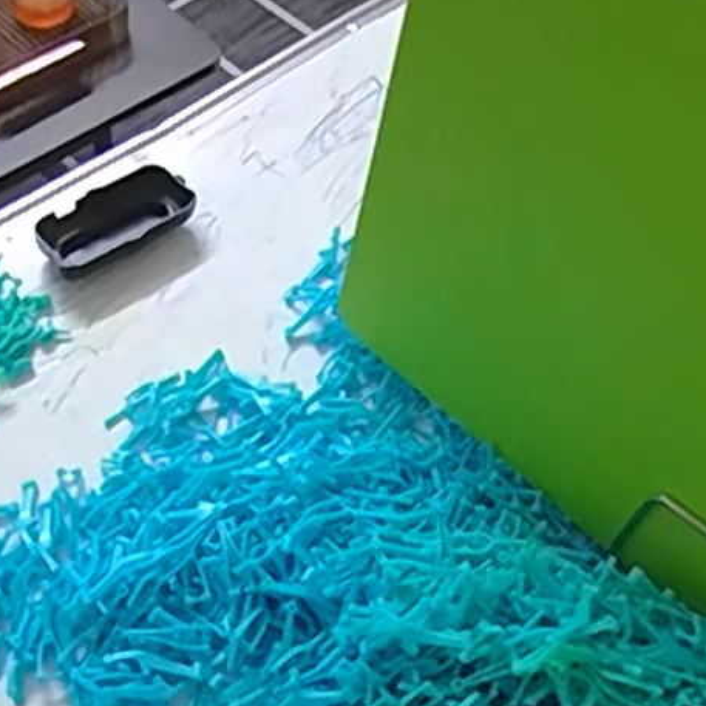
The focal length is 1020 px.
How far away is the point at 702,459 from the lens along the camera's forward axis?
23.94 inches

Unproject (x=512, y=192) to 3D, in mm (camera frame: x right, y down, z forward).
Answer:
(82, -85, 561)

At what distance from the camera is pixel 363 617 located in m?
0.50

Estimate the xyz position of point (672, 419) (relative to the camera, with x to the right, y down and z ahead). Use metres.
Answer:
(0.178, 0.038, 0.608)

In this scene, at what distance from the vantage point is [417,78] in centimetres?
50.7

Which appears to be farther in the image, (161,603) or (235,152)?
(235,152)

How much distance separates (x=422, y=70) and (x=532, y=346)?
17.3 cm

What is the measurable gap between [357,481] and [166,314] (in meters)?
0.18

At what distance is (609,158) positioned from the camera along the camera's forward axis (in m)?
0.57

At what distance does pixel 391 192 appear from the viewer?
0.54 meters

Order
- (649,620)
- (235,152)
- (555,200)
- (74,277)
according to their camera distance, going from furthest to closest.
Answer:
(235,152) → (74,277) → (555,200) → (649,620)

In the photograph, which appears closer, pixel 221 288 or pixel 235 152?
pixel 221 288

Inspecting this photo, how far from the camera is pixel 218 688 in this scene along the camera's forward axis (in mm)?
508

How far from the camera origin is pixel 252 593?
524mm

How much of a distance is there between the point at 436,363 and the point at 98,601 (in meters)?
0.23

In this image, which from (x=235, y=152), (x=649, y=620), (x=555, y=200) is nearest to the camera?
(x=649, y=620)

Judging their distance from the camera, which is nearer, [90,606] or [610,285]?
[90,606]

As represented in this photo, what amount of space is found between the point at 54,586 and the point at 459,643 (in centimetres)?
21.1

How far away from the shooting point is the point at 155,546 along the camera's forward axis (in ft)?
1.76

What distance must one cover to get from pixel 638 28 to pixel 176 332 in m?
0.32

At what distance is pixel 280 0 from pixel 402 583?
142.4cm

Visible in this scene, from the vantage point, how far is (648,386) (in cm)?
60.6

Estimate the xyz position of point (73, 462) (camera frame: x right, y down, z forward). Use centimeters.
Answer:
(-16.3, 6.4, 57.8)
